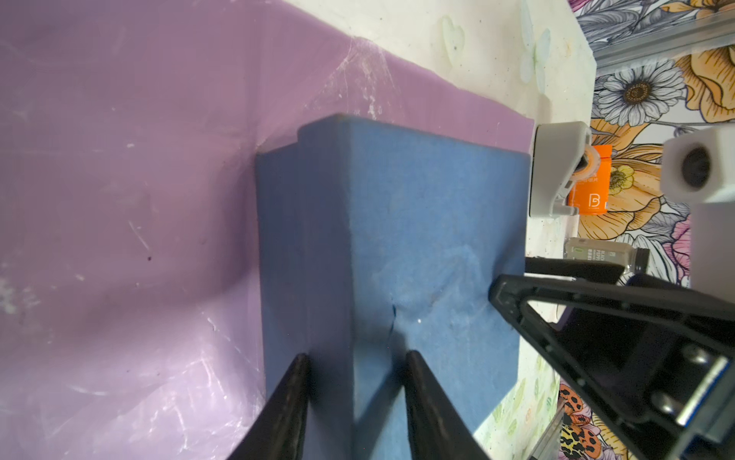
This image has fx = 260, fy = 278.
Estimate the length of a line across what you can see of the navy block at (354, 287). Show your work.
Real size ≈ 11.0 cm
Edge pixels: (261, 287), (487, 287)
Size in the image = 487 - 261 = 226 px
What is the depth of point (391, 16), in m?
0.17
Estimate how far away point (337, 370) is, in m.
0.08
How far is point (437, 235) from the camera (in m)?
0.10
